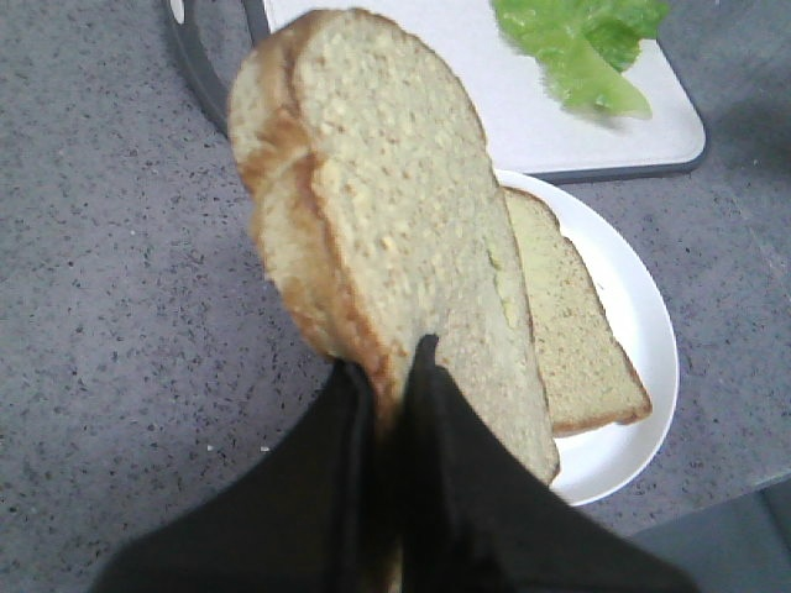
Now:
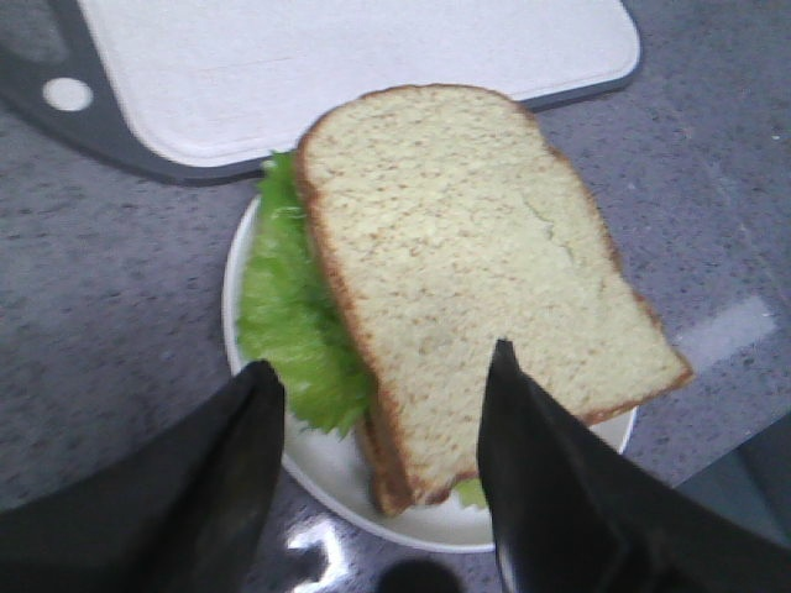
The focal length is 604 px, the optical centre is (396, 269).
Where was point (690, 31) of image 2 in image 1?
[754, 134]
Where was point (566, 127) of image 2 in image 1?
[633, 196]
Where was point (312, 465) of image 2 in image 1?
hidden
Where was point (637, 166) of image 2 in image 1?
[694, 234]
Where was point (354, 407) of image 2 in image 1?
hidden
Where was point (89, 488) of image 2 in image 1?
on the gripper
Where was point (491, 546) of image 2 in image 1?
hidden
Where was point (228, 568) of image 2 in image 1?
on the gripper
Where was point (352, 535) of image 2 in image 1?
hidden
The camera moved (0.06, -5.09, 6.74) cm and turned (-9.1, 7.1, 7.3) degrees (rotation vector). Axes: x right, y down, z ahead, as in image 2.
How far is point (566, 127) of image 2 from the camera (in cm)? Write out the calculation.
In image 1: (633, 196)
Lens distortion: small
Without the rotation = (633, 196) rotated by (9.1, -7.1, -7.3) degrees = (540, 76)
Parallax in y = 76 - 127 = -51 px
Pixels from centre = 76 - 269 = -193 px
Depth = (focal length * move down - pixels from centre * move ahead) / parallax = (604 * (-5.09) - (-193) * 6.74) / (-51) = (-3074.36 - (-1300.82)) / (-51) = -1773.54 / (-51) = 34.8 cm
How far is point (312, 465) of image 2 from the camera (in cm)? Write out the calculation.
In image 1: hidden, so can't triangulate
Depth: about 22.5 cm
